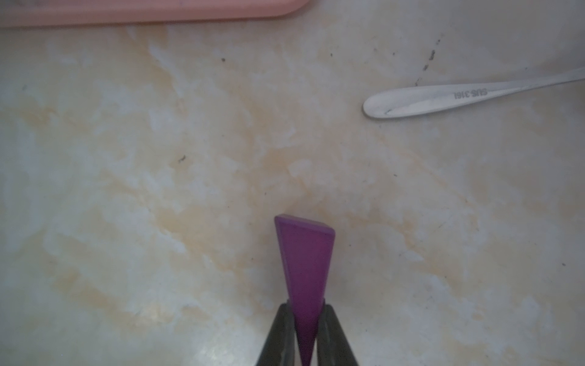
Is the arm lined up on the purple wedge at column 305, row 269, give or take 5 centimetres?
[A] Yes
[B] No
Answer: [A]
